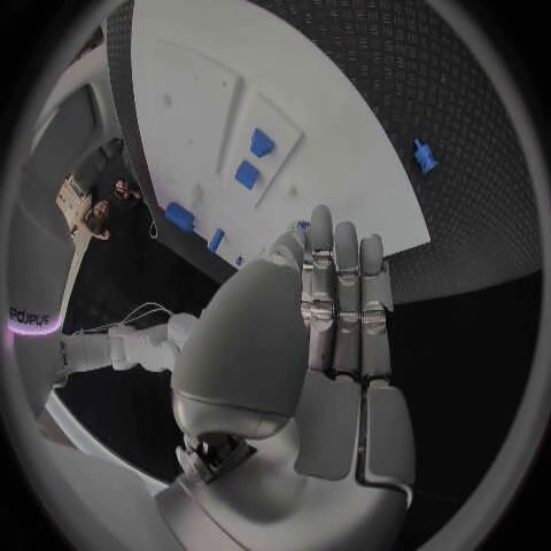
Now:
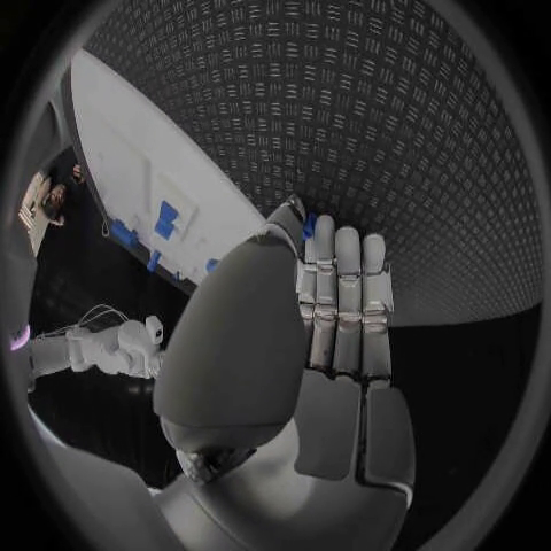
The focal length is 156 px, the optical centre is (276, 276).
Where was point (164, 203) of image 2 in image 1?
[257, 132]
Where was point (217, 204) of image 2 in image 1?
[332, 127]
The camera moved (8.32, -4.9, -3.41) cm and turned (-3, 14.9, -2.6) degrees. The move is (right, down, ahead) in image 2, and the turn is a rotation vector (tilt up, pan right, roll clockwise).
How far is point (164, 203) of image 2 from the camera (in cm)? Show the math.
Same point in image 1: (257, 132)
Lens distortion: too large to triangulate
Depth by eye: about 14.1 cm
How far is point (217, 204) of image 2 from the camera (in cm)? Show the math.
Same point in image 1: (332, 127)
Lens distortion: too large to triangulate
Depth by eye: about 14.3 cm
